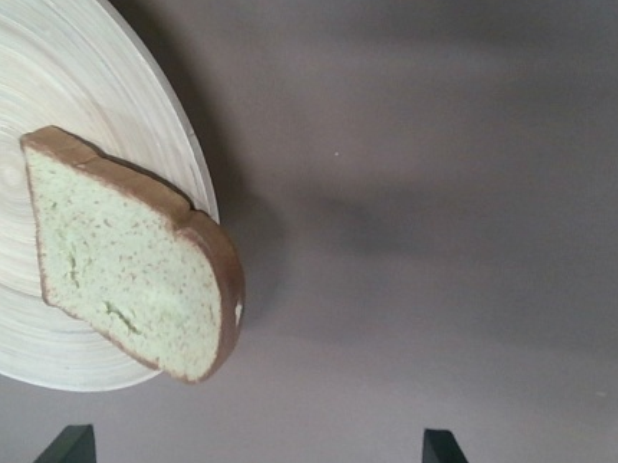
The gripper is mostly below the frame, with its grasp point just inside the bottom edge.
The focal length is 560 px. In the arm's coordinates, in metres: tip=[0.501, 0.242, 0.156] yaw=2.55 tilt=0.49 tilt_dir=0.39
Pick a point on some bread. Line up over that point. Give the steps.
Bread: at (140, 265)
Going straight down, the gripper lands at: (360, 210)
Offset right in the picture ≈ -0.106 m
Offset up in the picture ≈ -0.022 m
Picture right, in the arm's axes = (cos(yaw), sin(yaw)) = (cos(2.55), sin(2.55)) = (-0.830, 0.558)
Picture up, in the arm's axes = (-sin(yaw), cos(yaw)) = (-0.558, -0.830)
Move = offset right * picture right + offset up * picture up = -0.106 * (-0.830, 0.558) + (-0.022) * (-0.558, -0.830) = (0.100, -0.041) m
New position = tip + move = (0.501, 0.242) + (0.100, -0.041) = (0.601, 0.201) m
Distance to move = sqrt(0.100^2 + (-0.041)^2) = 0.108 m
Lined up to begin with (within 0.02 m)? 0.108 >= 0.02, so no
